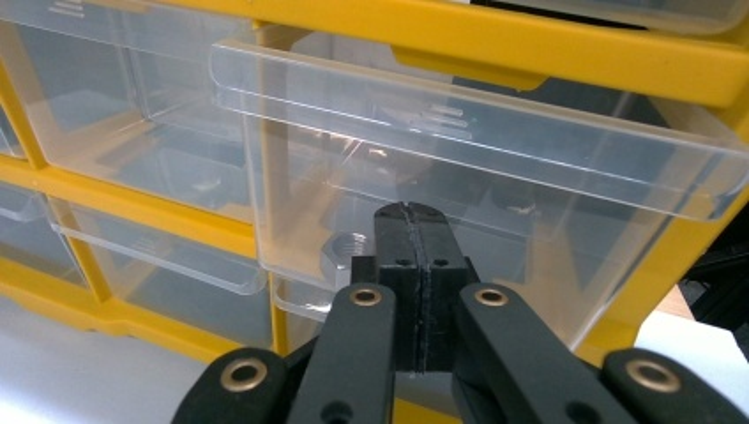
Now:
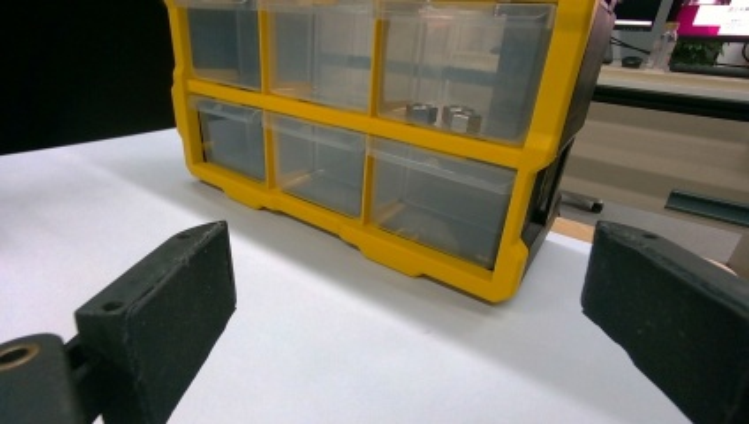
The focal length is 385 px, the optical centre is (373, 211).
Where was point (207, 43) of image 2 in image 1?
out of view
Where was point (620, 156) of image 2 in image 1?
hidden
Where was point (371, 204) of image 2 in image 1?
[289, 342]
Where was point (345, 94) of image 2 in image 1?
[212, 191]
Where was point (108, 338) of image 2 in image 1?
on the gripper
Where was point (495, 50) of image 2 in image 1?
hidden
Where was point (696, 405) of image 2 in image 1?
on the gripper
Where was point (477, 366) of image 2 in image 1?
out of view
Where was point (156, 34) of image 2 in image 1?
out of view
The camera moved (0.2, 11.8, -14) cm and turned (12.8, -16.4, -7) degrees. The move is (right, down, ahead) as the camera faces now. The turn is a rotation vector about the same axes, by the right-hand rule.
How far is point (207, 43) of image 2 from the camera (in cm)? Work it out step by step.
In image 1: out of view, so can't triangulate
Depth by eye ≈ 38.6 cm
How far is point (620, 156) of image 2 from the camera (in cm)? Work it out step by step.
In image 1: hidden, so can't triangulate
Depth by eye ≈ 121.7 cm
